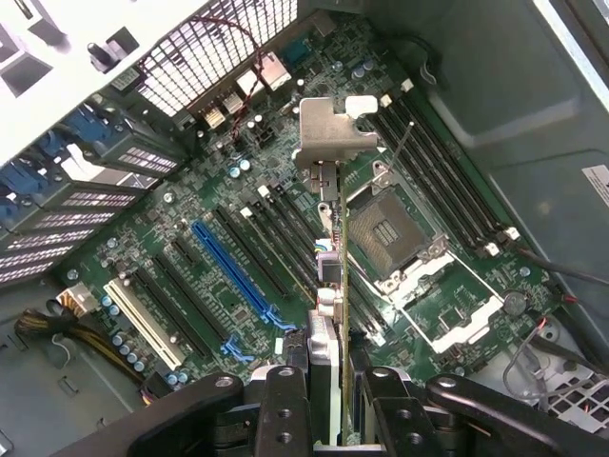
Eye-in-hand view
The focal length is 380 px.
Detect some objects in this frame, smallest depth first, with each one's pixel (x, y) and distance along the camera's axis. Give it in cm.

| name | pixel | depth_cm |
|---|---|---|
| metal computer case | [520, 87] | 21.0 |
| black cable bundle | [32, 323] | 23.5 |
| black cable bundle | [434, 58] | 26.3 |
| black cable bundle | [551, 267] | 26.7 |
| green motherboard | [250, 193] | 29.7 |
| black cable bundle | [537, 342] | 32.9 |

